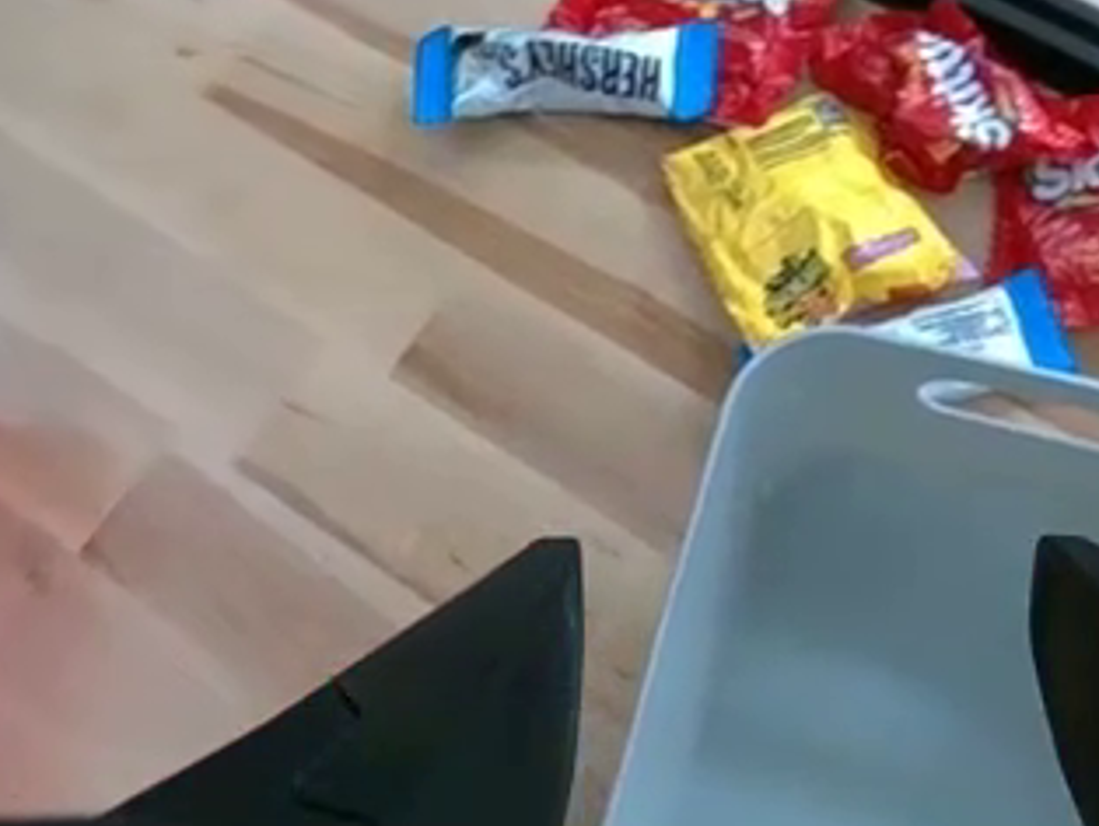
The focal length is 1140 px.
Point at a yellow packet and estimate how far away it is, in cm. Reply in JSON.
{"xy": [824, 246], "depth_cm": 32.0}
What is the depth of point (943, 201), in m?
0.343
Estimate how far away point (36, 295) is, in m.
0.349
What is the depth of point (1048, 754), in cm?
29.1
